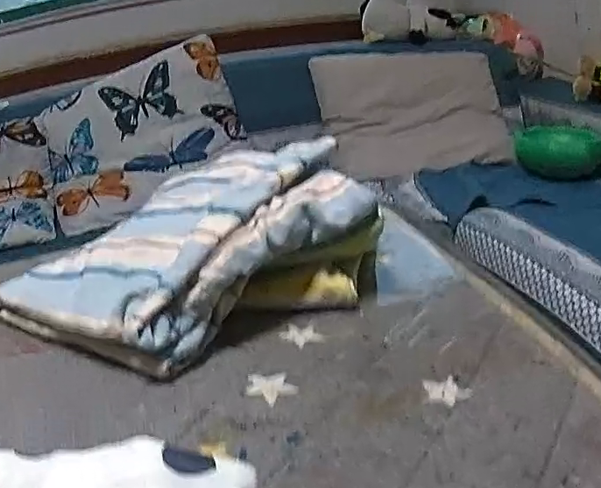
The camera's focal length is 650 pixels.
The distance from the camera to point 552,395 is 0.31 m.
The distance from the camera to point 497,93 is 2.16 m.
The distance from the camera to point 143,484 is 0.22 m.
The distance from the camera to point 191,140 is 1.92 m.
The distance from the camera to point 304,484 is 0.26 m.
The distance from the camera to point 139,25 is 2.54 m.
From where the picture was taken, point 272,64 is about 2.06 m away.
